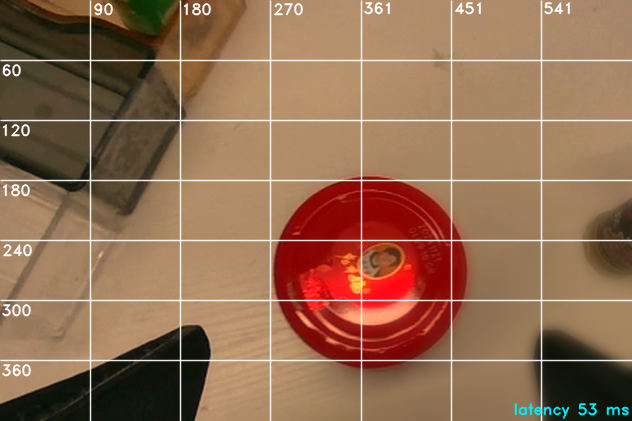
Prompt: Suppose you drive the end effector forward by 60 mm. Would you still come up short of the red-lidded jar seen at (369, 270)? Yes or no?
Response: no

